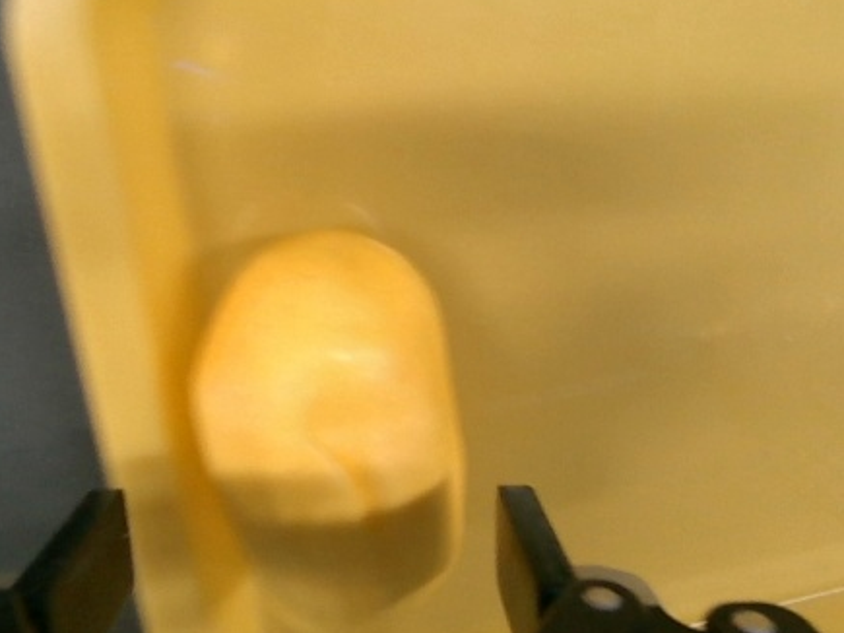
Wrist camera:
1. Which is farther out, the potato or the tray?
My answer is the tray.
